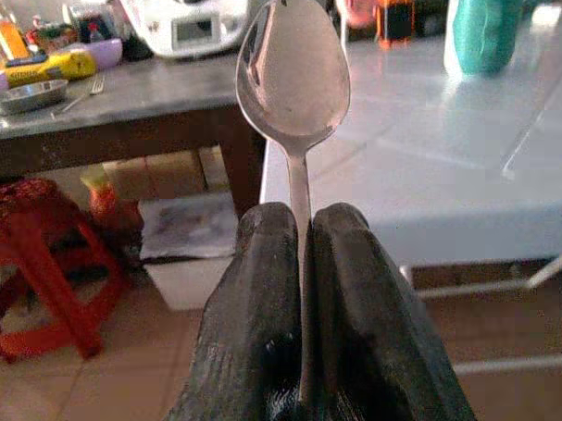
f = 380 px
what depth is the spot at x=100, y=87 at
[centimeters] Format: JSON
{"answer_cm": 81.4}
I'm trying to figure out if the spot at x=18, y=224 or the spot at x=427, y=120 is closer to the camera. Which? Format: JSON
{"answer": "spot at x=427, y=120"}
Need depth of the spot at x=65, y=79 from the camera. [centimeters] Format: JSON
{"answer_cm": 92.9}
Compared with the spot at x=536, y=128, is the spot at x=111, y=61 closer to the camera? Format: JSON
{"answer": false}
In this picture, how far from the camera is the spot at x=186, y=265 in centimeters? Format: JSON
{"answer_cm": 110.2}
